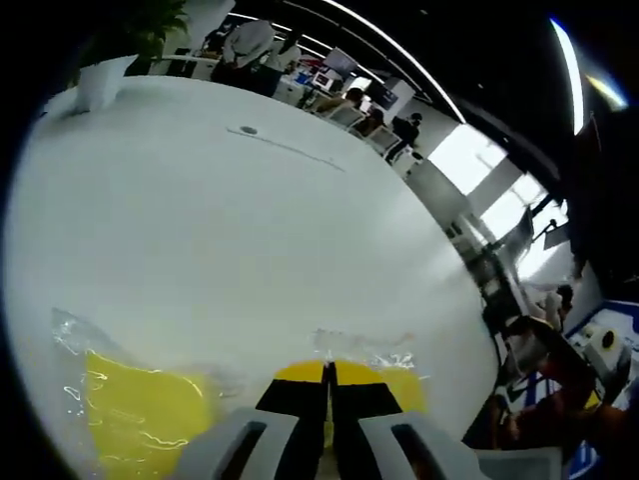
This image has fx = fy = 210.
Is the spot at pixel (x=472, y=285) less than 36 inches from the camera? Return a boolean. True
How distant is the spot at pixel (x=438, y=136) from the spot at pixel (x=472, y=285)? 224.5 inches
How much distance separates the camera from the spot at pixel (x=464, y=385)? 9.2 inches
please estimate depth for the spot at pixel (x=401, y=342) 8.7 inches
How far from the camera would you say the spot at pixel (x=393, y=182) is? 28.1 inches
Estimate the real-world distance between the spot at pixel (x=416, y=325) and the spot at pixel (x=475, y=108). 201.0 inches
